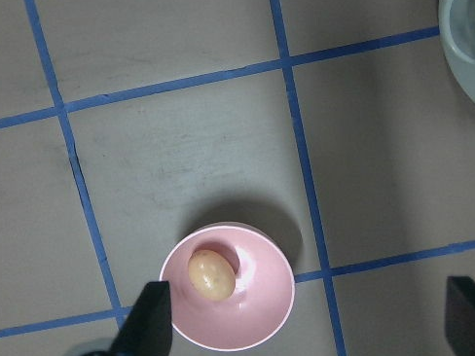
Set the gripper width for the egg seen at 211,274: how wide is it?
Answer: 5.6 centimeters.
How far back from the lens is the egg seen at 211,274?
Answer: 46.2 centimeters.
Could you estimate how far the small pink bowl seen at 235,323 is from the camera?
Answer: 48.2 centimeters.
